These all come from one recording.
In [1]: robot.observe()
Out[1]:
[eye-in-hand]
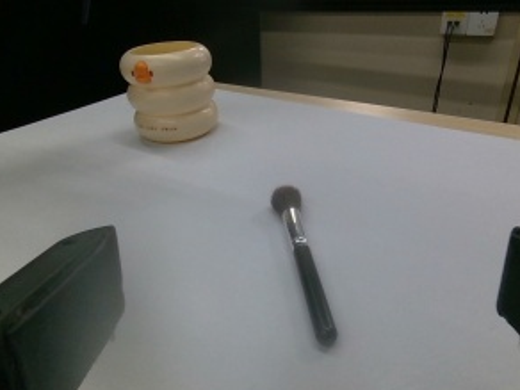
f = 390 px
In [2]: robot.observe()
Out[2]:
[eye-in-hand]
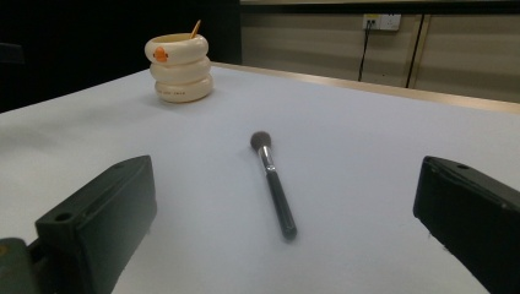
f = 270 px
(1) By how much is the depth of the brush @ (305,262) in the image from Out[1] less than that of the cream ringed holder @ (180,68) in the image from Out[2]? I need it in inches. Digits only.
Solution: 7.0
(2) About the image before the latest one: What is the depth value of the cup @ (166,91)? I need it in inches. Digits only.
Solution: 16.6
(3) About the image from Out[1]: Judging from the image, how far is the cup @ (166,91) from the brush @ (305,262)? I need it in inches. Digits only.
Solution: 10.9
